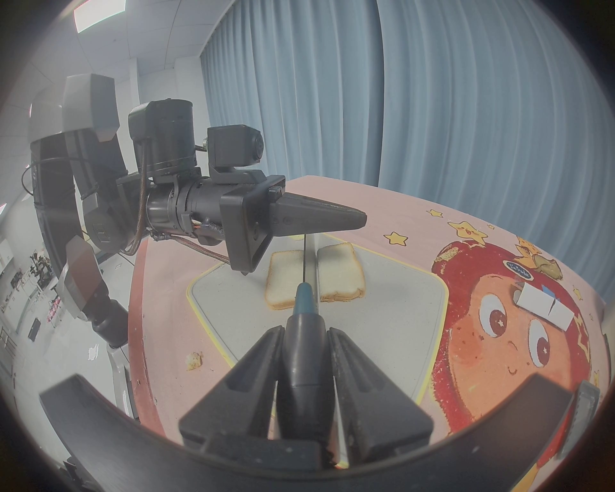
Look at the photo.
Q: For point (329,341) and the grey cutting mat seen at (397,321), whose distance to the camera is larger?
A) the grey cutting mat seen at (397,321) B) point (329,341)
A: A) the grey cutting mat seen at (397,321)
Q: Say how far the knife seen at (303,300) is from the grey cutting mat seen at (397,321).
A) 15 centimetres B) 10 centimetres C) 32 centimetres D) 22 centimetres
A: B) 10 centimetres
Q: how far past the knife seen at (303,300) is point (209,311), depth-wise
A) 14 centimetres B) 7 centimetres C) 1 centimetre D) 3 centimetres
A: B) 7 centimetres
Q: Give me the direct distance from the bread seen at (340,273) to point (266,234).
A) 9 centimetres B) 5 centimetres
A: A) 9 centimetres
Q: Could you estimate how far the bread seen at (340,273) is from the camera?
A) 33 centimetres B) 9 centimetres C) 17 centimetres
A: C) 17 centimetres
Q: camera to point (250,291) longer than camera to point (299,156)?
A) No B) Yes
A: A) No
